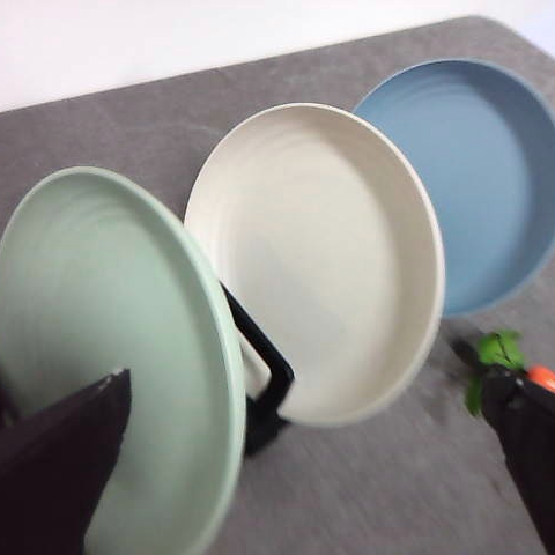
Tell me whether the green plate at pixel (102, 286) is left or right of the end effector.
left
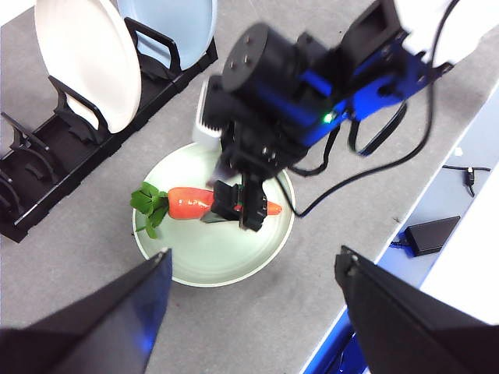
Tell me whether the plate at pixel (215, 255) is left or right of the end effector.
left
